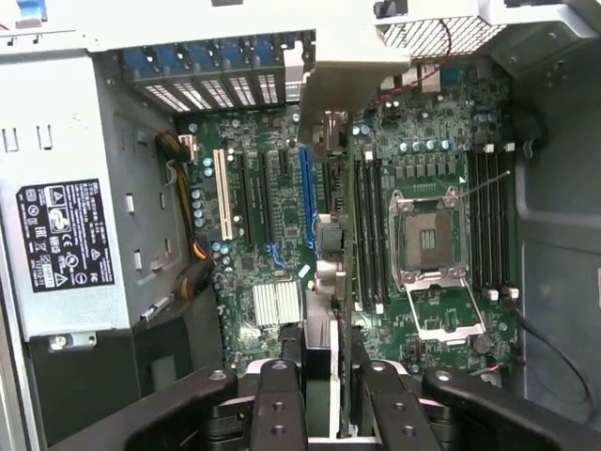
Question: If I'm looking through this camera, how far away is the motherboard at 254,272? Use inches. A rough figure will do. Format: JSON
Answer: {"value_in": 15}

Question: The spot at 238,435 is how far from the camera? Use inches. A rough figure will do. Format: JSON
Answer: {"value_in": 4}

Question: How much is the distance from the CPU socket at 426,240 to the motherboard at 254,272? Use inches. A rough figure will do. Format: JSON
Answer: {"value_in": 7}

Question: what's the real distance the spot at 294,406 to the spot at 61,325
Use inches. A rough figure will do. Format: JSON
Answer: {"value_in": 8}

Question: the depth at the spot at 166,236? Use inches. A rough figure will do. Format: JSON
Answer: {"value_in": 12}

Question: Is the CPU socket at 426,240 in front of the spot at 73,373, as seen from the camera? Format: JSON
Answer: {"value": false}

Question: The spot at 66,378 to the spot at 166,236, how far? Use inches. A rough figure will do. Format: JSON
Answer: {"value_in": 5}

